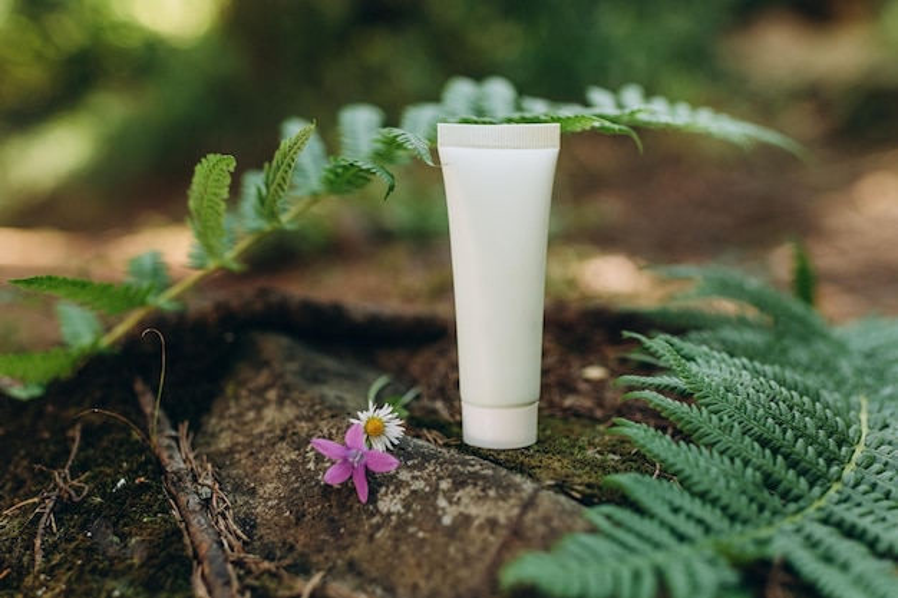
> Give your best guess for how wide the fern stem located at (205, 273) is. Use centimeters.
Approx. 0.4 cm
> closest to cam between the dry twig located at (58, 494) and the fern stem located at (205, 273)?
The dry twig
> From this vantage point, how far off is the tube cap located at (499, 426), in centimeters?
Approx. 38.7 cm
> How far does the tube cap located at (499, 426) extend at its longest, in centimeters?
Approx. 2.6 cm
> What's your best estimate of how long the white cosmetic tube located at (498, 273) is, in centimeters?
Approx. 10.8 cm
